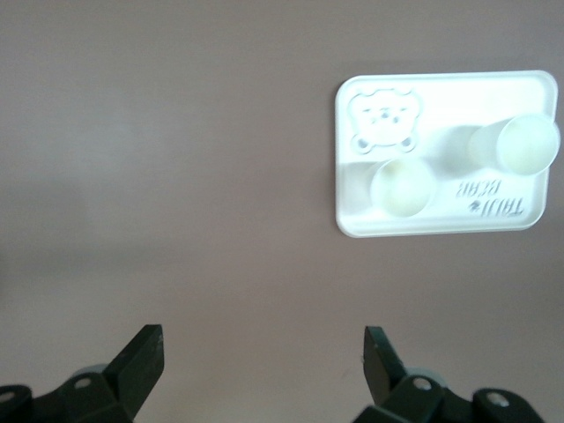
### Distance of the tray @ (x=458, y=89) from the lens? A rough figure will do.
472 millimetres

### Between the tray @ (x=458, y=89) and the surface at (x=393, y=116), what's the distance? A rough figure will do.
98 millimetres

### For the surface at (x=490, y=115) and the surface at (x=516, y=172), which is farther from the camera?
The surface at (x=490, y=115)

